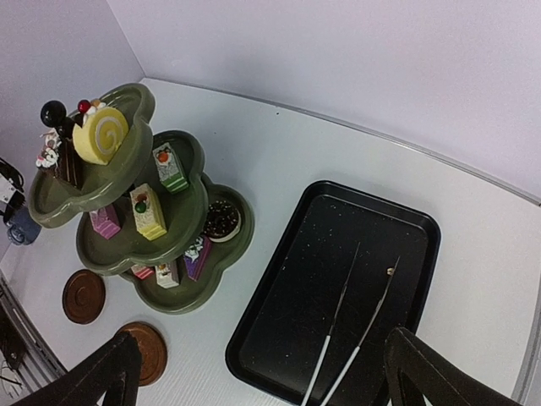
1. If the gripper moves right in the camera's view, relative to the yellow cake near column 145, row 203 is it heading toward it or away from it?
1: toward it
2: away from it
2
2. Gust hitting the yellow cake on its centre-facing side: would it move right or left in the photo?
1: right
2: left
2
